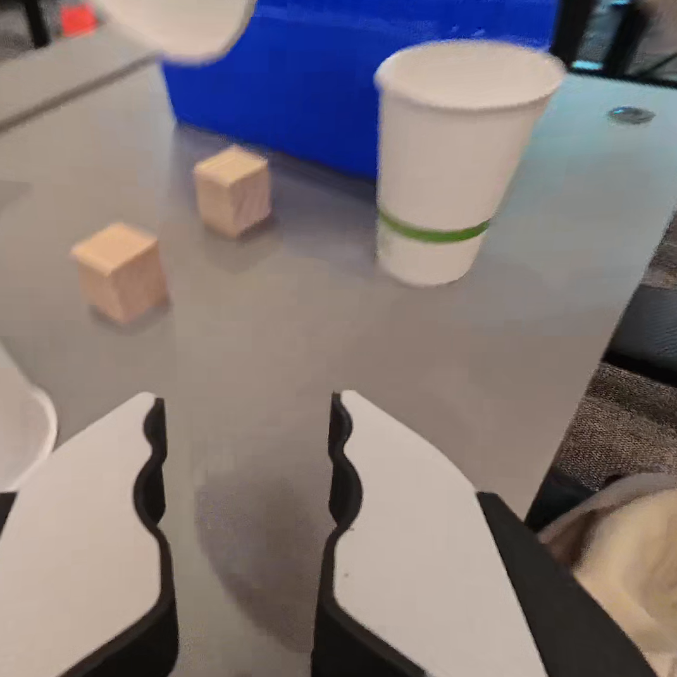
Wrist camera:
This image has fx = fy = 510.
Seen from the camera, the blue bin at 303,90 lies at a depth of forty-four centimetres.
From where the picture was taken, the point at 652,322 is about forty centimetres away.
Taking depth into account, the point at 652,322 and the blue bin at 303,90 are thirty-one centimetres apart.
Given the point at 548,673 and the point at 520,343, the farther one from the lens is the point at 520,343.
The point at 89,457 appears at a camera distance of nine centimetres.
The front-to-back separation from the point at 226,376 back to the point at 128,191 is fifteen centimetres.
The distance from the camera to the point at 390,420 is eleven centimetres.
